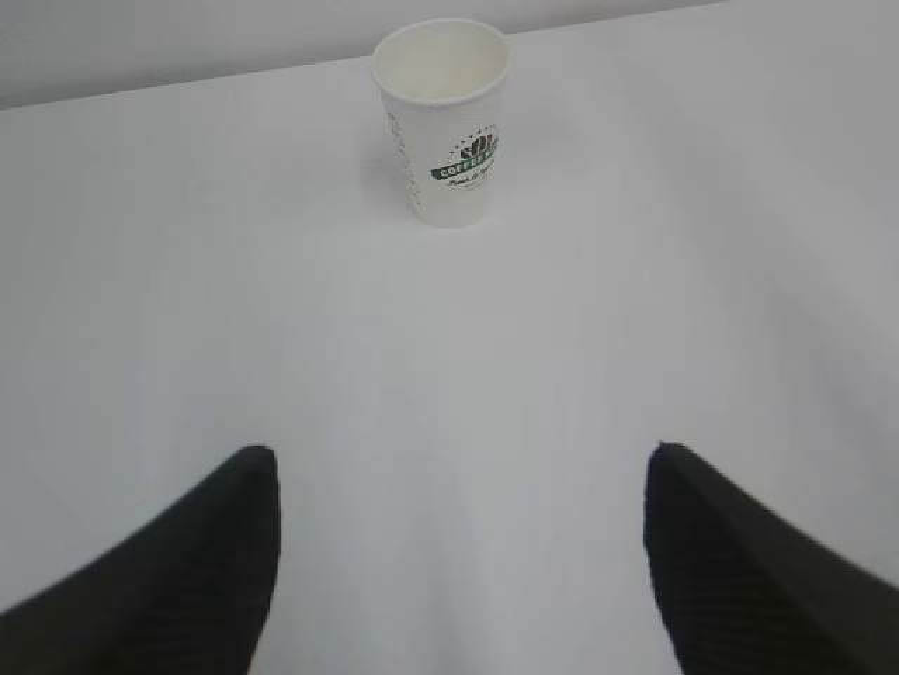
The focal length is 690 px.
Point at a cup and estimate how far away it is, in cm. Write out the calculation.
Position in the image: (443, 118)
Edge pixels: (386, 116), (500, 127)
Apparent span = √((500 - 386)² + (127 - 116)²) = 115 px
Real span ≈ 7.3 cm
Depth = focal length · real span / apparent span = 690 · 7.3 / 115 = 43.8 cm
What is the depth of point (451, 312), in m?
0.451
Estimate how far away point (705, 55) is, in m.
0.610
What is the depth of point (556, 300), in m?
0.452
